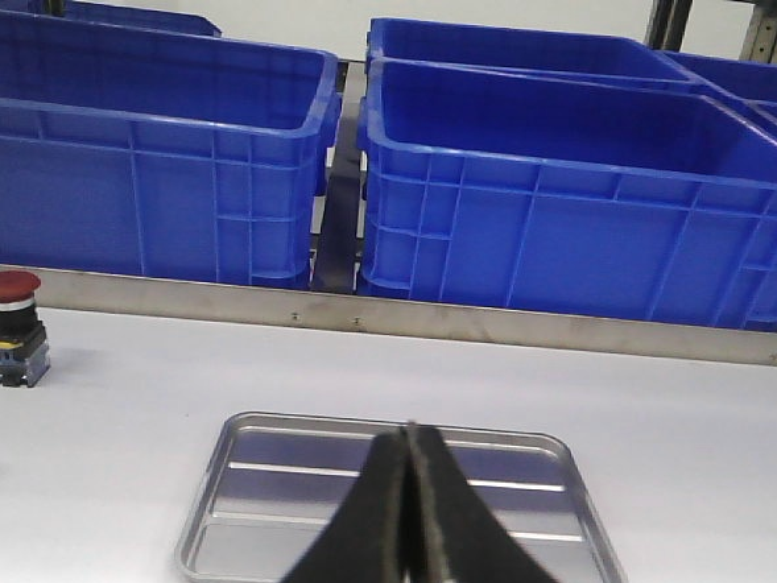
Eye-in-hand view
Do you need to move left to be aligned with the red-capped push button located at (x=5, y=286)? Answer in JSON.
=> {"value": true}
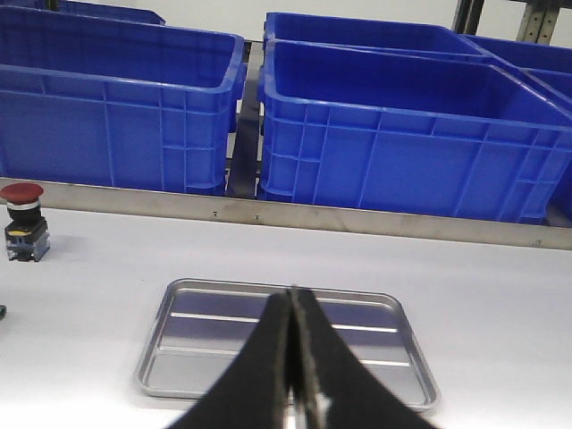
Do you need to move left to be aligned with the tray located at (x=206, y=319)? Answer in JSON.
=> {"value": true}
